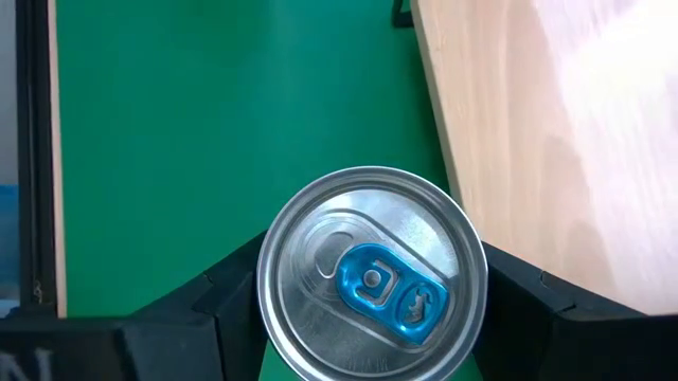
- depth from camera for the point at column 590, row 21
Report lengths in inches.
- 8.0 in
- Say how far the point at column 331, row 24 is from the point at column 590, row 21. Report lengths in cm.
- 16.3 cm
